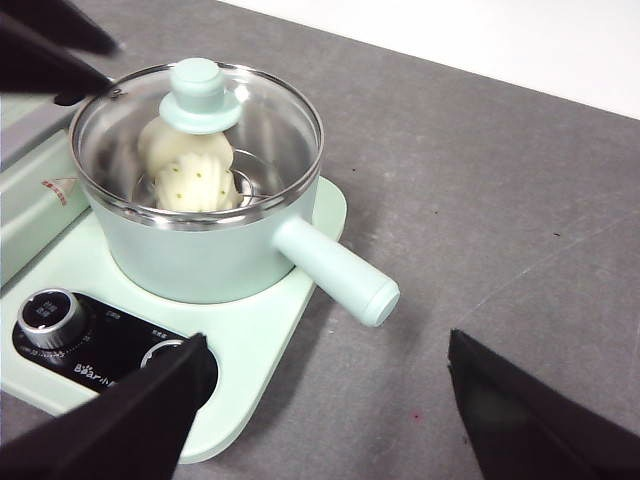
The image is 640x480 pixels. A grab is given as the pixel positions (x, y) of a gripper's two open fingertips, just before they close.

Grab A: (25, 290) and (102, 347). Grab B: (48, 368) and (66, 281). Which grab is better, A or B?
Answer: A

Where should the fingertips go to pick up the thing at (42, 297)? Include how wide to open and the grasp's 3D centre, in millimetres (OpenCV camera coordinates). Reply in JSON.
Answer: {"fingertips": [[29, 291], [77, 364]], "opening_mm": 67, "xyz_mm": [-172, 54, 282]}

